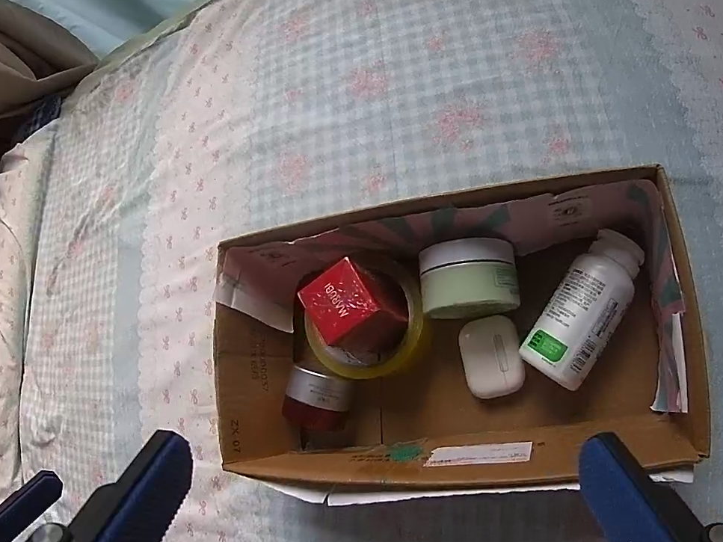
true width of the cardboard box at x=408, y=415:
17.2 cm
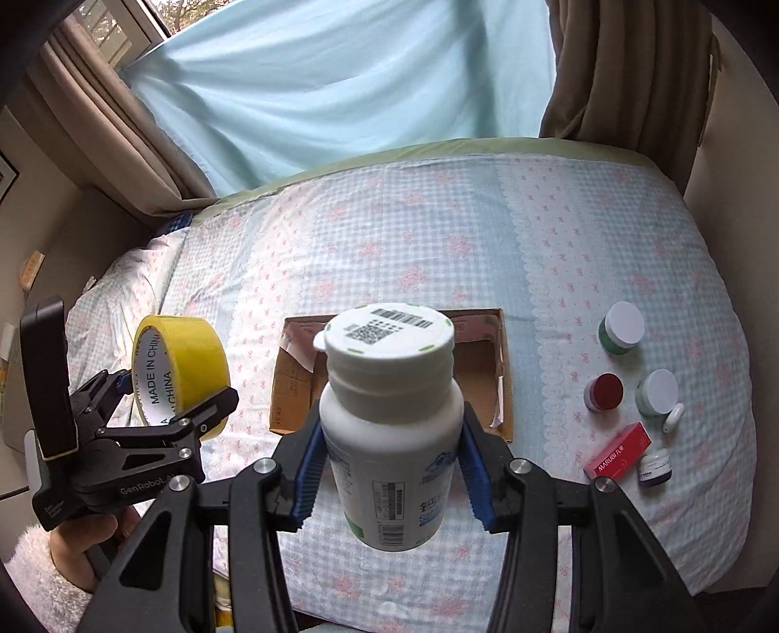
true width of the white pill bottle:
4.3 cm
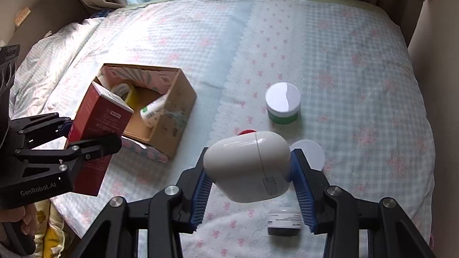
true width of the white lid at x=283, y=95:
6.6 cm
